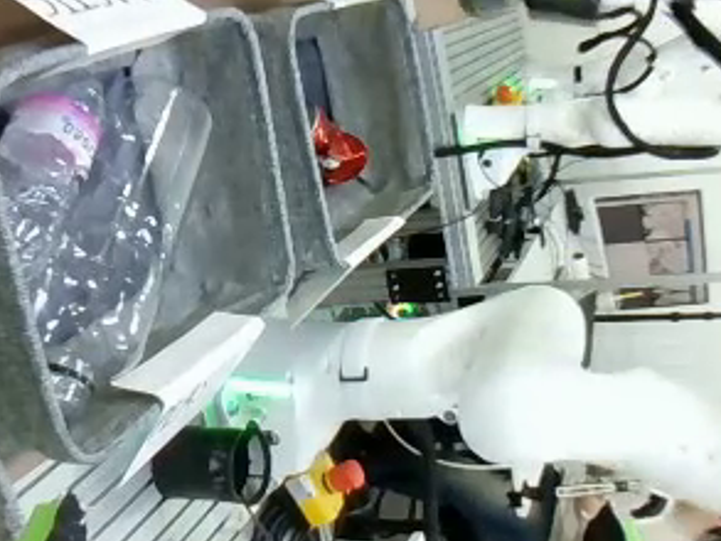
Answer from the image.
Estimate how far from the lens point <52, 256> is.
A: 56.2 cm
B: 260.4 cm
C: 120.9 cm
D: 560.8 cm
A: 56.2 cm
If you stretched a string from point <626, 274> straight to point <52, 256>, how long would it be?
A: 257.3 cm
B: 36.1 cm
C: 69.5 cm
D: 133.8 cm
A: 257.3 cm
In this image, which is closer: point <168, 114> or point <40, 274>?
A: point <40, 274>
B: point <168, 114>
A: point <40, 274>
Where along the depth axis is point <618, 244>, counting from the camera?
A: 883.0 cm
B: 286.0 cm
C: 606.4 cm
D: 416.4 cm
B: 286.0 cm
